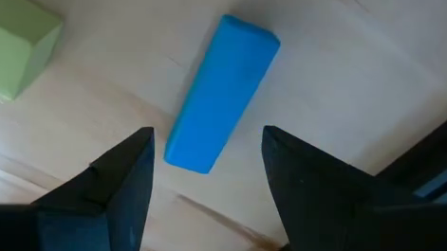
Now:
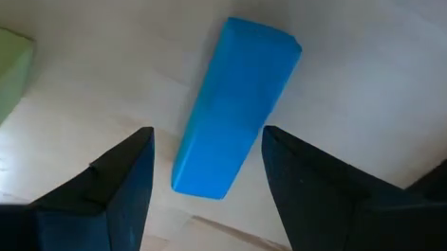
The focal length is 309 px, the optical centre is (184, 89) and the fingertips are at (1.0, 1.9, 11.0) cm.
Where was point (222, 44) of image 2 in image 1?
[218, 37]
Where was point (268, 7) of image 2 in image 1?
[256, 9]
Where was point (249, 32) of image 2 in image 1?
[240, 28]
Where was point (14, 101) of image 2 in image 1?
[40, 69]
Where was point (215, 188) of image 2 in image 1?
[202, 161]
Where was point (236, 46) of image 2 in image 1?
[230, 40]
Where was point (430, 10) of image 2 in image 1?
[382, 24]
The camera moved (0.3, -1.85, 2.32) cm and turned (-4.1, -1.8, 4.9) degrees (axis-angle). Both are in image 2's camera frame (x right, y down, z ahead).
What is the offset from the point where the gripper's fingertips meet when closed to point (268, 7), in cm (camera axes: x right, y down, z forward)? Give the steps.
Match in image 1: (256, 9)
Lens distortion: small
Without the rotation = (256, 9) rotated by (4.1, 1.8, -4.9) degrees = (260, -22)
Parallax in y = -22 − 7 = -29 px
Pixels from centre = -22 − 89 = -111 px
Depth = (focal length × move down − pixels from centre × move ahead) / parallax = (309 × (-1.85) − (-111) × 2.32) / (-29) = (-571.65 − (-257.52)) / (-29) = -314.13 / (-29) = 10.8 cm
Right of the camera = (x − centre x) × depth / focal length = (268 − 184) × 10.8 / 309 = 2.9 cm
Down from the camera = (y − centre y) × depth / focal length = (7 − 89) × 10.8 / 309 = -2.9 cm
From the fingertips = (right, down, depth) − fingertips = (2.9, -2.9, 10.8) − (1.0, 1.9, 11.0) = (1.9, -4.8, -0.2) cm
Between the fingers? no
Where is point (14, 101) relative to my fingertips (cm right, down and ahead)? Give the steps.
Match in image 1: (40, 69)
Lens distortion: small
Without the rotation = (40, 69) rotated by (4.1, 1.8, -4.9) degrees = (49, 59)
Parallax in y = 59 − 101 = -42 px
Pixels from centre = 59 − 89 = -30 px
Depth = (focal length × move down − pixels from centre × move ahead) / parallax = (309 × (-1.85) − (-30) × 2.32) / (-42) = (-571.65 − (-69.6)) / (-42) = -502.05 / (-42) = 12.0 cm
Right of the camera = (x − centre x) × depth / focal length = (14 − 184) × 12.0 / 309 = -6.6 cm
Down from the camera = (y − centre y) × depth / focal length = (101 − 89) × 12.0 / 309 = 0.5 cm
From the fingertips = (right, down, depth) − fingertips = (-6.6, 0.5, 12.0) − (1.0, 1.9, 11.0) = (-7.6, -1.4, 1.0) cm
Between the fingers? no
